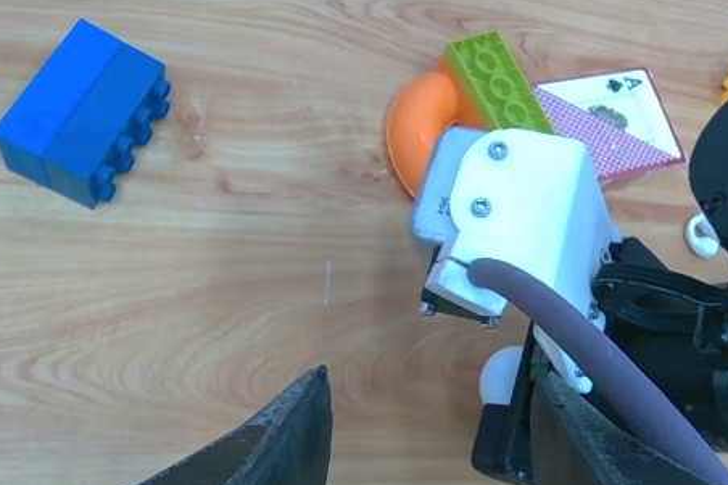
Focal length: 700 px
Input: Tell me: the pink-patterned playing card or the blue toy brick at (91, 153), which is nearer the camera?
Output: the blue toy brick
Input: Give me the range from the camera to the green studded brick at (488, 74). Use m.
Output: 0.361 m
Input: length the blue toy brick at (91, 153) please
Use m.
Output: 0.069 m
